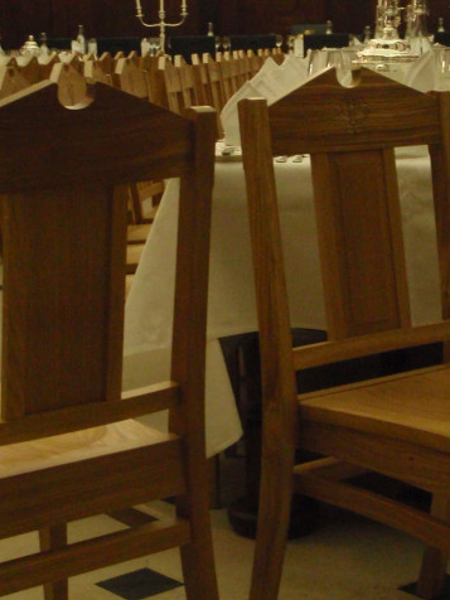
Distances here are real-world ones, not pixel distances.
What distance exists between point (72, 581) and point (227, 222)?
30.5 inches

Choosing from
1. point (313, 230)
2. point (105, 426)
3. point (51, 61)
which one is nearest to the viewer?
point (105, 426)

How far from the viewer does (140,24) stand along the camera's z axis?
1341 centimetres

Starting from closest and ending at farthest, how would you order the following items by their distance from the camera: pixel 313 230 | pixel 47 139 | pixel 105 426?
pixel 47 139
pixel 105 426
pixel 313 230

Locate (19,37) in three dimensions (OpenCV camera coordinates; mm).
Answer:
(-2067, -2644, 13414)

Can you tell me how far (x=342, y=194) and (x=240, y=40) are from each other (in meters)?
9.84

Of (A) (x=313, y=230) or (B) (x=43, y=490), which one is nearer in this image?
(B) (x=43, y=490)

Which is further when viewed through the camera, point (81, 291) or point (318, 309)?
point (318, 309)

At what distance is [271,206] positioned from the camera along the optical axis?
7.11 ft

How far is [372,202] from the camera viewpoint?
7.64ft

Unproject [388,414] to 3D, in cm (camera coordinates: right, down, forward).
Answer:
(25, 17, 205)

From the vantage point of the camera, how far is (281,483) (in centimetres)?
218

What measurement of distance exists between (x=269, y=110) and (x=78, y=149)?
0.55m

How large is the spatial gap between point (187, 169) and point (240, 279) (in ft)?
2.92

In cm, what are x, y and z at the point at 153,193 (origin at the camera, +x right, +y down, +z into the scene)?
(-24, -35, 440)

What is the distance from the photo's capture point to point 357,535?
112 inches

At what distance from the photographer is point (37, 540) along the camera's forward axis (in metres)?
2.88

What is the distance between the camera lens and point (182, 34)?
13455mm

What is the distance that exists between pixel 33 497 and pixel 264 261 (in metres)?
0.60

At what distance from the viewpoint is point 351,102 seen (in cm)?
227

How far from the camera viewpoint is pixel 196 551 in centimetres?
193

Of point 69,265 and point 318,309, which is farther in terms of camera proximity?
point 318,309

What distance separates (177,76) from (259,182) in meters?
2.44
